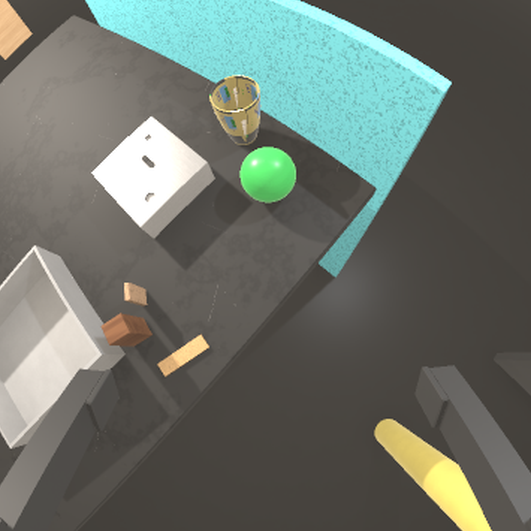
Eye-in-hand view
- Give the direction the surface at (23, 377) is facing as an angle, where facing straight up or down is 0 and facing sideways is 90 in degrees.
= 0
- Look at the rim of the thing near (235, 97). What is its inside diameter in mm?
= 56
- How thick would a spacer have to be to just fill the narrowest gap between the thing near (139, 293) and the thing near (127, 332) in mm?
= 15
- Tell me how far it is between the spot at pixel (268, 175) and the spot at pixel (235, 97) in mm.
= 132
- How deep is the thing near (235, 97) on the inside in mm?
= 82
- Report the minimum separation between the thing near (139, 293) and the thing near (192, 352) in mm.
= 69
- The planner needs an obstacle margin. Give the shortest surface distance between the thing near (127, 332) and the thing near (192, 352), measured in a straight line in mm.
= 34
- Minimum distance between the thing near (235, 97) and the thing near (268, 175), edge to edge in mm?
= 32
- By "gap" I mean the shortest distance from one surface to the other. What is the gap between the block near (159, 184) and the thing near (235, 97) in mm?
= 48
